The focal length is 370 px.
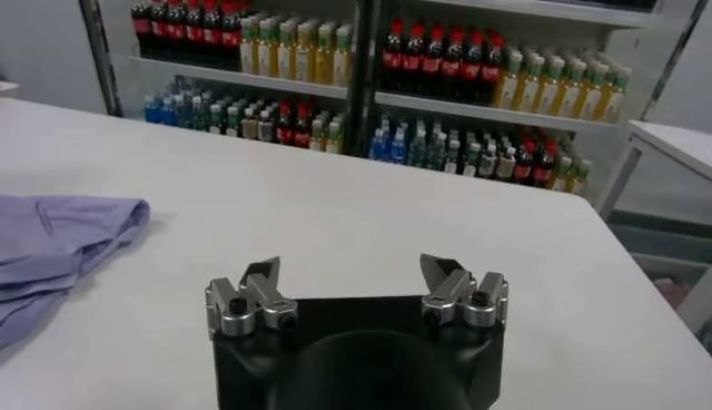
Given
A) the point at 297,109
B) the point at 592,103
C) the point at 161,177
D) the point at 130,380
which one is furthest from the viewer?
the point at 297,109

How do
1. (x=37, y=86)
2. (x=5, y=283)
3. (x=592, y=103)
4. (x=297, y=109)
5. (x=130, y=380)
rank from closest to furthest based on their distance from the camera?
(x=130, y=380) < (x=5, y=283) < (x=592, y=103) < (x=297, y=109) < (x=37, y=86)

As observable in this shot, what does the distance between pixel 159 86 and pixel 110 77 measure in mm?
256

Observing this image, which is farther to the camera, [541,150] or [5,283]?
[541,150]

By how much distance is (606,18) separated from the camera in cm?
119.1

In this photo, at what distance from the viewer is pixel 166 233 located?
1.422 feet

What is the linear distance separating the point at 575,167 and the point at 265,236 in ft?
4.500

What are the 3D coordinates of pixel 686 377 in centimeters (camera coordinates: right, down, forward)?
(29.7, 15.2, 33.3)

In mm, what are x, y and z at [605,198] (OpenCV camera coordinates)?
(848, -36, 1263)

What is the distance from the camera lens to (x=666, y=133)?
110.1 cm

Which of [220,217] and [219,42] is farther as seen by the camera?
[219,42]

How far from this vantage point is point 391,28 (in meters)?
1.305

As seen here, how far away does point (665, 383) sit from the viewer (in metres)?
0.325

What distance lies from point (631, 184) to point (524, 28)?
4.084 ft

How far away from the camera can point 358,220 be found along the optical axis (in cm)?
49.8

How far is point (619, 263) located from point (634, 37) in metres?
1.280

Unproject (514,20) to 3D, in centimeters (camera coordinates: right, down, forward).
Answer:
(62.9, -76.6, 149.0)

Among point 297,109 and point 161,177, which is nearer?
point 161,177

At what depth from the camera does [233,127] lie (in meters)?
1.533

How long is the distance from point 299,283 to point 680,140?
1203 millimetres

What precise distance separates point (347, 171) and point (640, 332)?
43.6cm

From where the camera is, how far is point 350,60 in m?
1.383

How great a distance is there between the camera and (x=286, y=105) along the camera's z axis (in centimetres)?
150.9
